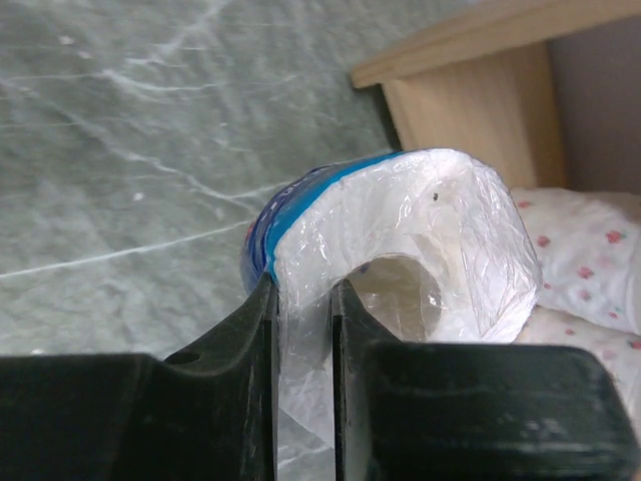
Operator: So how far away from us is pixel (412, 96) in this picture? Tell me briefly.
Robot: 28.1 cm or so.
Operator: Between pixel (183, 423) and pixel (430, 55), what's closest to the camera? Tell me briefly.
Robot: pixel (183, 423)
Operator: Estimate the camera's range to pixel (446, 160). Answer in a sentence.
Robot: That's 15.6 cm.
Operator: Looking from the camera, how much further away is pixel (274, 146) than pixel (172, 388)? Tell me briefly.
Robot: By about 26.5 cm.
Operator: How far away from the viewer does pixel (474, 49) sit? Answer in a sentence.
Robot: It's about 21.4 cm away.
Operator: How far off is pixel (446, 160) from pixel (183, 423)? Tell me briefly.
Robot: Estimated: 14.6 cm.
